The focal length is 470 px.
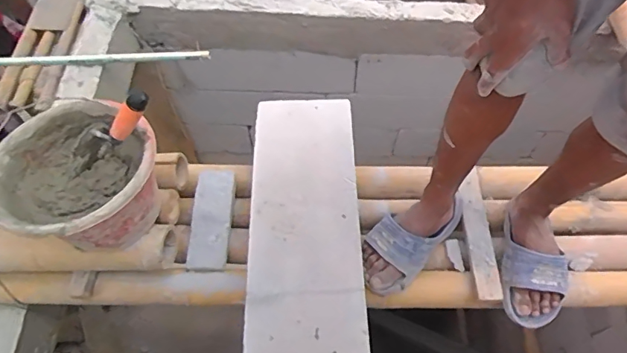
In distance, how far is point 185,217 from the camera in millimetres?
956

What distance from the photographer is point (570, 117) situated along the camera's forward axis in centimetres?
171.0

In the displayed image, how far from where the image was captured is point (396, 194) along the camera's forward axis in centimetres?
98.1

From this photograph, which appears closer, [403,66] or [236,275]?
[236,275]

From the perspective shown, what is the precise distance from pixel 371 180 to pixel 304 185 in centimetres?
17.2

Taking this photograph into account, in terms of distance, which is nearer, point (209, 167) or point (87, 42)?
point (209, 167)

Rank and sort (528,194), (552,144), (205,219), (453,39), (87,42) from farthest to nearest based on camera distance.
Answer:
(552,144) > (453,39) > (87,42) > (205,219) > (528,194)

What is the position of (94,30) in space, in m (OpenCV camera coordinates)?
(-0.578, -0.388, 1.276)

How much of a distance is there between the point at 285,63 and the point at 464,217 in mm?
858

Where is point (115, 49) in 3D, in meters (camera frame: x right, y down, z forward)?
(-0.538, -0.345, 1.306)

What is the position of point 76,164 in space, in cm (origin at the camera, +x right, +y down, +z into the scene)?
(-36.1, -1.8, 73.7)

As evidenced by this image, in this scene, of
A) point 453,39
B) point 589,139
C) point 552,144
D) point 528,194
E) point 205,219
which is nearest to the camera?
point 589,139

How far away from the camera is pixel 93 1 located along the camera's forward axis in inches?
52.75

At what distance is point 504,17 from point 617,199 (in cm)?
66.8

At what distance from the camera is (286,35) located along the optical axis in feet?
4.693

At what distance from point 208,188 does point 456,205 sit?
0.493 m

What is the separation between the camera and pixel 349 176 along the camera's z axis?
2.952ft

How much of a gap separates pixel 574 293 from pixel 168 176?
0.784m

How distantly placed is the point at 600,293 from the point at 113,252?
0.871 metres

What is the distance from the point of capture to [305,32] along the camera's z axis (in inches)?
55.44

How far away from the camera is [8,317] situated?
94.8cm

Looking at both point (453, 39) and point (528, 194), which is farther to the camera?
point (453, 39)

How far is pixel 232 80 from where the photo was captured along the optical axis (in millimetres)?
1550
